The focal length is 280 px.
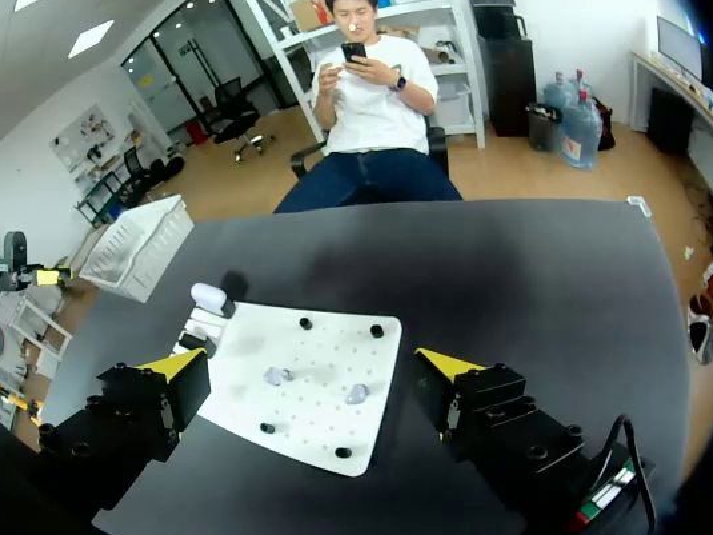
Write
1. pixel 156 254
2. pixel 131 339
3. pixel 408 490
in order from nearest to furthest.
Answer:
1. pixel 408 490
2. pixel 131 339
3. pixel 156 254

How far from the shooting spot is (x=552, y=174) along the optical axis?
4.356 feet

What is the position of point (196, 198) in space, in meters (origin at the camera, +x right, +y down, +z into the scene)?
(-1.636, -0.717, 2.519)

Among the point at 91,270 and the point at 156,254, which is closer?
the point at 156,254

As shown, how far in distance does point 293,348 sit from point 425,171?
0.68 m

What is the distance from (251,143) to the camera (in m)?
2.72

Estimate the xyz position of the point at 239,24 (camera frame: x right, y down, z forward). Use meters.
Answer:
(-1.432, -3.246, 2.463)

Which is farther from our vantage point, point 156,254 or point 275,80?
point 275,80

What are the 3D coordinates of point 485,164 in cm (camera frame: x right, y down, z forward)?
(82.3, -62.2, 155.0)

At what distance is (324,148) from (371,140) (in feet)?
0.76

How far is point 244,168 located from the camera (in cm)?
255.9

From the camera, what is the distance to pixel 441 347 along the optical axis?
25.4 centimetres

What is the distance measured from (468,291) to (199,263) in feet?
1.44

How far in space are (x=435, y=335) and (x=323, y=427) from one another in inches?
5.38

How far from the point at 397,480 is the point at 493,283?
21.3 centimetres

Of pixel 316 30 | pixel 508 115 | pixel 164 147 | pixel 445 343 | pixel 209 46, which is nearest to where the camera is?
pixel 445 343

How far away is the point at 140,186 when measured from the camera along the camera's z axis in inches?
96.92

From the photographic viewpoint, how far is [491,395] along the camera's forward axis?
6.8cm

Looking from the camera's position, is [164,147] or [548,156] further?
[164,147]

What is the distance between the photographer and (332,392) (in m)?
0.25

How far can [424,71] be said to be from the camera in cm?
85.8

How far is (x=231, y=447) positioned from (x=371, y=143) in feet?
3.18

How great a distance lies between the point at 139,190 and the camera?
8.088ft
